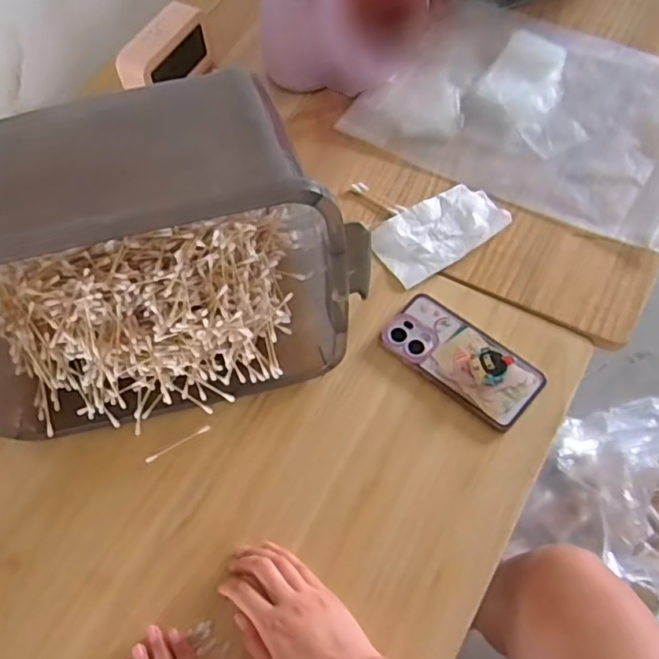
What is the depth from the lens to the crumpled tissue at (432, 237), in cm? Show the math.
Opposite edges: (382, 265), (488, 196)
True size across the line of sight ≈ 14.4 cm
Size in the image = √((488 - 382)² + (265 - 196)²) = 126 px
Focal length ≈ 590 px
Distance from the camera = focal length × true size / size in the image = 590 × 14.4 / 126 = 67.4 cm
